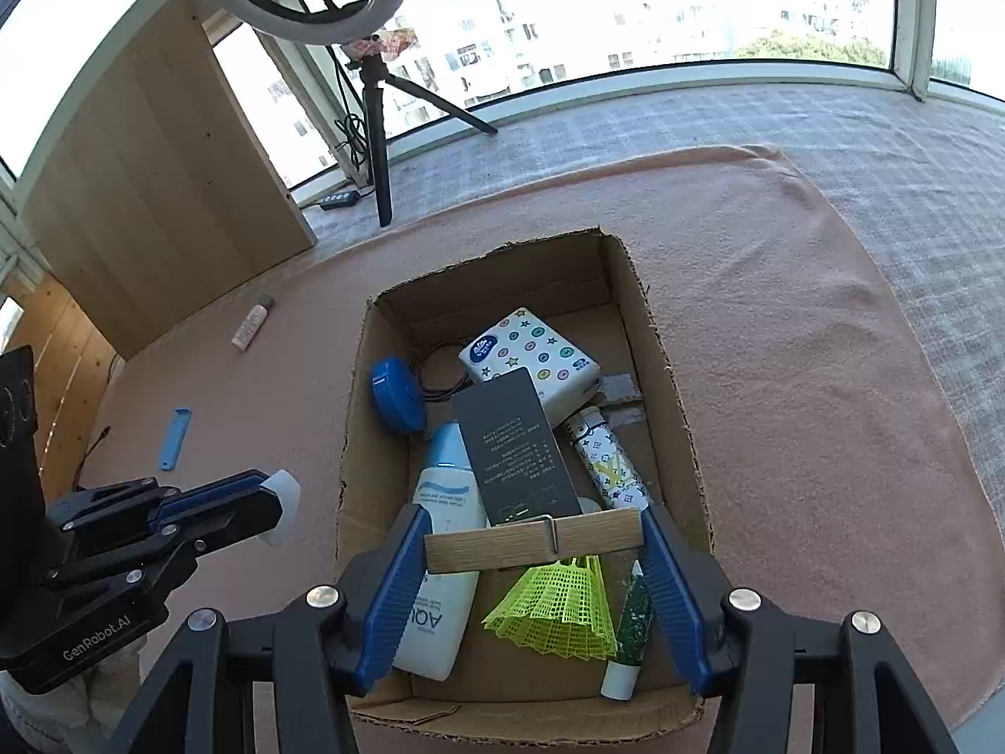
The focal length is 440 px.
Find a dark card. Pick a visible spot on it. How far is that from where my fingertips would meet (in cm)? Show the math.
Where the fingertips would meet: at (535, 521), depth: about 12.9 cm
Dark card: at (512, 454), depth: about 22.1 cm
Forward = object depth - fingertip depth = 22.1 - 12.9 = 9.2 cm
Right of the fingertips: about -1.1 cm
Down from the fingertips: about -0.9 cm
Distance = sqrt(forward^2 + right^2 + down^2) = sqrt(9.2^2 + (-1.1)^2 + (-0.9)^2) = 9.3 cm
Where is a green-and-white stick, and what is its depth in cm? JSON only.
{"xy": [628, 629], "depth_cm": 17.6}
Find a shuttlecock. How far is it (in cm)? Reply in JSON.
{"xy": [558, 608], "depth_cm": 16.3}
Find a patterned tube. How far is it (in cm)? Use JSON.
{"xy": [611, 457], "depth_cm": 22.7}
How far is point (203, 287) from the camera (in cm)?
48.3
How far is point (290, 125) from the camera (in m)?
0.451
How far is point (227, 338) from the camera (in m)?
0.434
